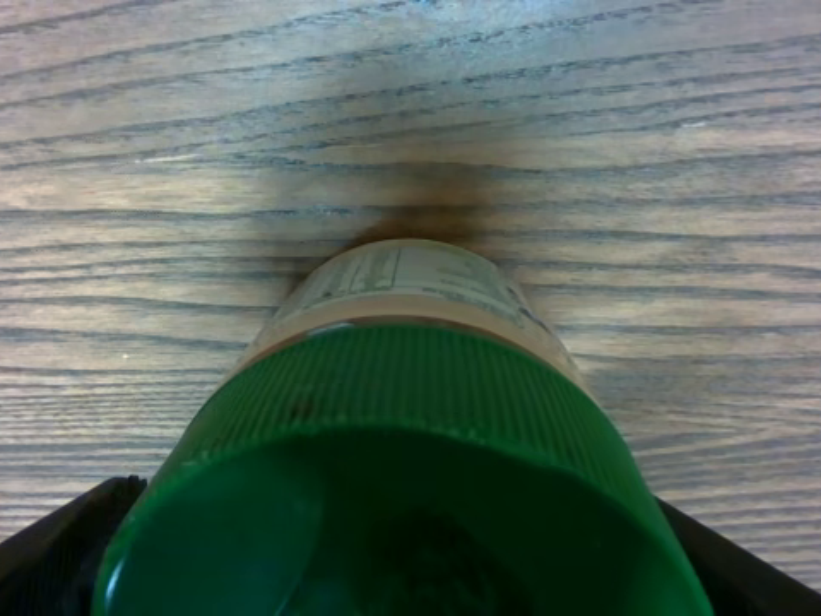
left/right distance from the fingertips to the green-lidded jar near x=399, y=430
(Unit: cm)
Right by 0.3 centimeters.
